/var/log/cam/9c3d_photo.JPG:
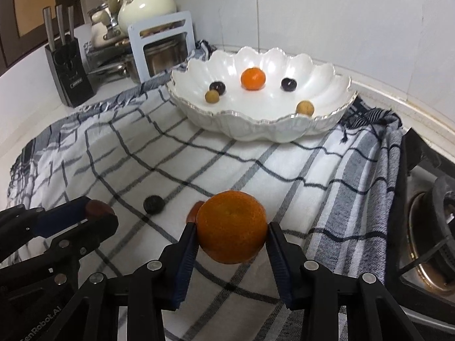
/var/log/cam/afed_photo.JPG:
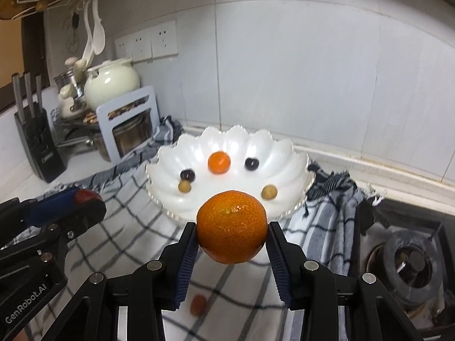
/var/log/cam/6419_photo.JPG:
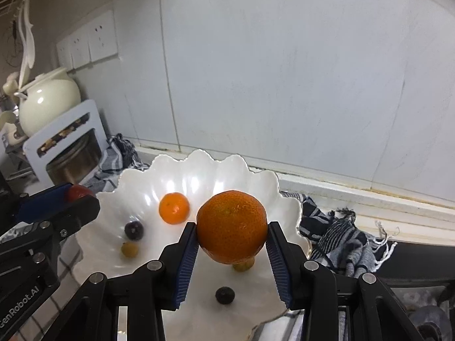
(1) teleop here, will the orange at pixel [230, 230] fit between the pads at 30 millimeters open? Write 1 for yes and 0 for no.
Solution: 0
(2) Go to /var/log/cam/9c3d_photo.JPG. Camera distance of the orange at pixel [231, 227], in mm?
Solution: The camera is 103 millimeters from the orange at pixel [231, 227].
